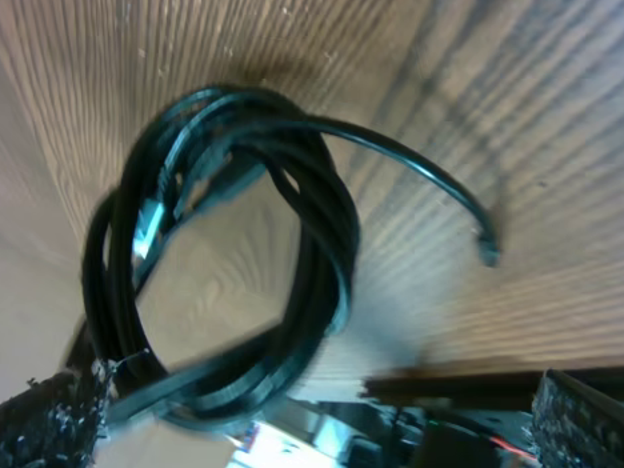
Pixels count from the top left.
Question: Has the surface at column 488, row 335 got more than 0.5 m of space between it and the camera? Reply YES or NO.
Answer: NO

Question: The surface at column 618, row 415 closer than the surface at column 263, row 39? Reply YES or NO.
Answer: YES

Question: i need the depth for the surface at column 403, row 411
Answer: 0.382 m

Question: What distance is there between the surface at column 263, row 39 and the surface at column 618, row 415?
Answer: 0.144 m

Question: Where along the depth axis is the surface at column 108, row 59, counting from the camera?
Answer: 0.200 m

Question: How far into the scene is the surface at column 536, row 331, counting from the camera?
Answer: 0.233 m

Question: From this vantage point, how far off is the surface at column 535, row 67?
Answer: 0.117 m

